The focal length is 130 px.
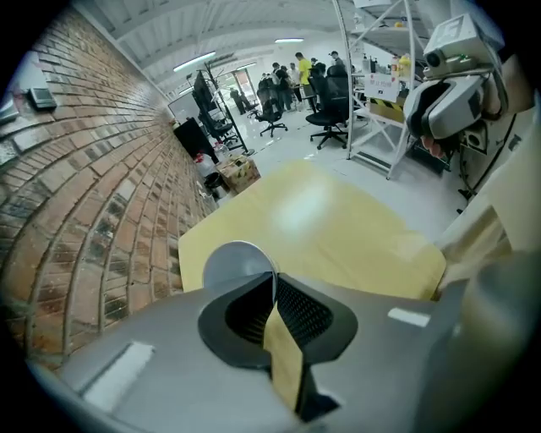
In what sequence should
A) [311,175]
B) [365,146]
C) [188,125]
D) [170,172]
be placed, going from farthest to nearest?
[188,125] → [365,146] → [170,172] → [311,175]

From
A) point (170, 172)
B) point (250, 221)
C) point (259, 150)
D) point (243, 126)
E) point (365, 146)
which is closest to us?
point (250, 221)

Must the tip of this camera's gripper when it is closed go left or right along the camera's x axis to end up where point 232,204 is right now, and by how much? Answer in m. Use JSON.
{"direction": "left", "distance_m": 0.153}

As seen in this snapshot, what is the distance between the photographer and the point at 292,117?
2984 millimetres

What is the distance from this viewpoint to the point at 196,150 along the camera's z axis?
1.884 meters

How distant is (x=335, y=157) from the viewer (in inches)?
61.17

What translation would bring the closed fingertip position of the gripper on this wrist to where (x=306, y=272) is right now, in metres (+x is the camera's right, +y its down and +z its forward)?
(0.068, 0.077, 0.147)

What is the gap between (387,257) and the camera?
215mm

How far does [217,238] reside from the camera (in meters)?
0.384

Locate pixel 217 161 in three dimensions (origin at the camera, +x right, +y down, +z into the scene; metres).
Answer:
(-0.951, -0.917, 2.066)

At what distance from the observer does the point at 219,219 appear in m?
0.430

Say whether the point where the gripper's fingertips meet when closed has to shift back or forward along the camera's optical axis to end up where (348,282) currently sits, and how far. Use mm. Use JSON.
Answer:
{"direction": "forward", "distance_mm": 108}

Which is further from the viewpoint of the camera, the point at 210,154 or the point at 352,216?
the point at 210,154

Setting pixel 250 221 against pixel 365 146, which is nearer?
pixel 250 221

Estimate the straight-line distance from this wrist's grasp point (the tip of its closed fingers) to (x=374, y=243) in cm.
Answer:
26.6

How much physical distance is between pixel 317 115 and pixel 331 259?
2.092 m

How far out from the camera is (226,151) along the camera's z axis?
203.5 centimetres

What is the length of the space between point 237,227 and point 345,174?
4.730 feet

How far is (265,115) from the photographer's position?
218.5cm

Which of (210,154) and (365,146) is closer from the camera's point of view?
(365,146)

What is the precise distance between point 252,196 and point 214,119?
2.902m

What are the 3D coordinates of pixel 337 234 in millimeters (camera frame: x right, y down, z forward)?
(159, 52, 284)

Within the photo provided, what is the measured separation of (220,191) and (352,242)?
1722mm

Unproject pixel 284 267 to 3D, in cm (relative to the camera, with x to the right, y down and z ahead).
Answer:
(3.0, 12.6, 27.8)

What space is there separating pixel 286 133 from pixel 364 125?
5.356 feet

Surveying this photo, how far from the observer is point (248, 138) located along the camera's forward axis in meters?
2.851

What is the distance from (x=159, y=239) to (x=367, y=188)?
164.0 cm
